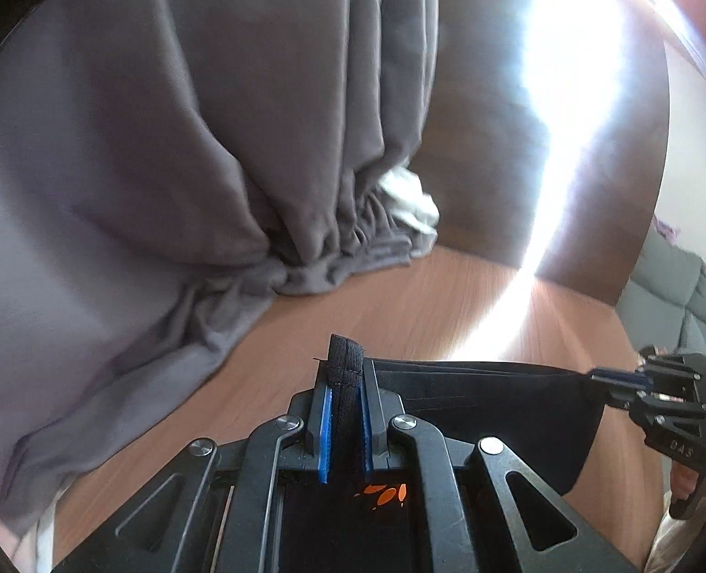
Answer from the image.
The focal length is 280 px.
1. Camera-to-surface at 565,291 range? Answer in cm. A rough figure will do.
45cm
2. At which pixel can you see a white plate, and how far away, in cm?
I can't spot any white plate.
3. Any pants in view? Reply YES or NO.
YES
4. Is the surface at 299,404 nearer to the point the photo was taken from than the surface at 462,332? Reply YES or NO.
YES
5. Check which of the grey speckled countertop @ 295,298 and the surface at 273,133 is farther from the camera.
I can't spot any grey speckled countertop.
